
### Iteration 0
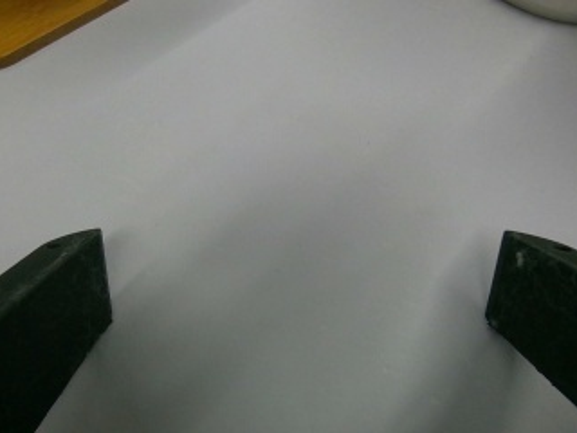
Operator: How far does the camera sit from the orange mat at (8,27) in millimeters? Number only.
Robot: 132
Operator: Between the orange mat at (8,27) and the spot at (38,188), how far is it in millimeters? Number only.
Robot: 69

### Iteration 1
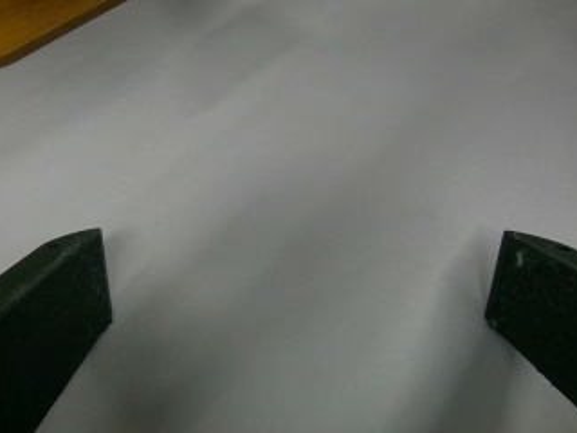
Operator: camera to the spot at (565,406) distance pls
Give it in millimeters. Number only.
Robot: 91
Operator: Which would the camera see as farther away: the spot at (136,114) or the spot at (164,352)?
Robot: spot at (136,114)
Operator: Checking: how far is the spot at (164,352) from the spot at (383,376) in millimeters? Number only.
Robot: 52
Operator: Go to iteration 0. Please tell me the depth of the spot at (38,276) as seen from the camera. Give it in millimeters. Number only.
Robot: 59
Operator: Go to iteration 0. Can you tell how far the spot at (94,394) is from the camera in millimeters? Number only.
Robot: 87
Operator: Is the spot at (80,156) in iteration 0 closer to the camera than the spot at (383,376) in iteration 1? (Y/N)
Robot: N
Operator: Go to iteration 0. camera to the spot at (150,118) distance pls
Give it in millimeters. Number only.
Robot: 123
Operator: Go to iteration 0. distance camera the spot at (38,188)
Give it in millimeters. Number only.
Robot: 109
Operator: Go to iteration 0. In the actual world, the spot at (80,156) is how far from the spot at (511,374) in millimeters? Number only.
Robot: 130
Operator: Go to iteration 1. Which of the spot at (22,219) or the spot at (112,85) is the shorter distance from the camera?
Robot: spot at (22,219)
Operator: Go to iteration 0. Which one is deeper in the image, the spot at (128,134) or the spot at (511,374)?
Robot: spot at (128,134)
